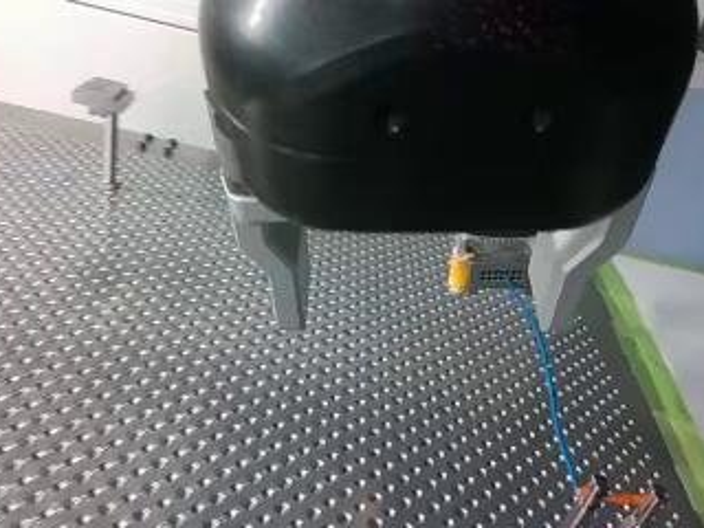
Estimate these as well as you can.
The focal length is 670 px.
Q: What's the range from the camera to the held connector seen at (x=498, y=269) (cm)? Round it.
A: It's roughly 44 cm from the lens.
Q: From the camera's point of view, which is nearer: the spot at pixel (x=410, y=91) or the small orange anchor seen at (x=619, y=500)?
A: The nearer one is the spot at pixel (x=410, y=91).
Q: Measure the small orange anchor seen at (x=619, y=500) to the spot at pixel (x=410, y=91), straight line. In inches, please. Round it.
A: About 9 in, straight-line.
